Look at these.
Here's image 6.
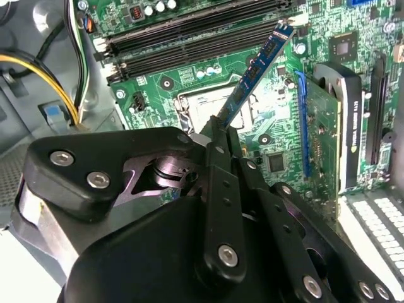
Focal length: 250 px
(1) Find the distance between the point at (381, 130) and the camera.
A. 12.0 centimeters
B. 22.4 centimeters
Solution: B.
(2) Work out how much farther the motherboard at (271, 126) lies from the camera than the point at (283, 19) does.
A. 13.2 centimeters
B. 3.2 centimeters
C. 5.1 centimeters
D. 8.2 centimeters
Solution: C.
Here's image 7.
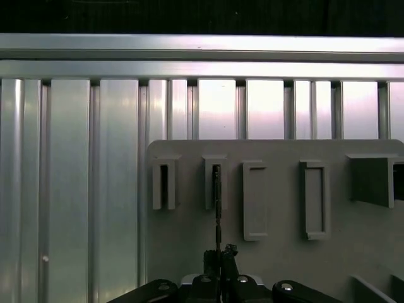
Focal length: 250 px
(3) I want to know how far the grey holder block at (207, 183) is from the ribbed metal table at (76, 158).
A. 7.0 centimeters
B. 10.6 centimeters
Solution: B.
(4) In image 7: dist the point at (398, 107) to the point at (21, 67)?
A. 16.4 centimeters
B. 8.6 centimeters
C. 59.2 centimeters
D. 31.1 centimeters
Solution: D.
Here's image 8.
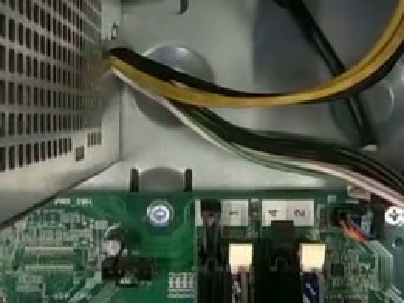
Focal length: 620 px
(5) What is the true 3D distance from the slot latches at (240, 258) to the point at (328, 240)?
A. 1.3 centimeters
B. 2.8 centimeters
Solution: B.
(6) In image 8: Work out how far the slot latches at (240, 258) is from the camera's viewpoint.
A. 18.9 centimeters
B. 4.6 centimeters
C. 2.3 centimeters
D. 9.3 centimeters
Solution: A.
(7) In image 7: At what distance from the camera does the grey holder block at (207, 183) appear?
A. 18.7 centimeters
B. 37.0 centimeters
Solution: A.
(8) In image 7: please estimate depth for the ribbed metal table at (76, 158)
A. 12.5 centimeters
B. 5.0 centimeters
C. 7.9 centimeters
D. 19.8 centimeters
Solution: D.
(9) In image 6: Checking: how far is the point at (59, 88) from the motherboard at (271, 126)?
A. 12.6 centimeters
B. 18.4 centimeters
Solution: B.
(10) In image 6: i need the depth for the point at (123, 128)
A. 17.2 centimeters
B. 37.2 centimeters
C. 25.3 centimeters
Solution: C.
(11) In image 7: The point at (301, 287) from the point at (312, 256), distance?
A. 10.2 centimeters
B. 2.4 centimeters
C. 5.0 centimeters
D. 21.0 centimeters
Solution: A.
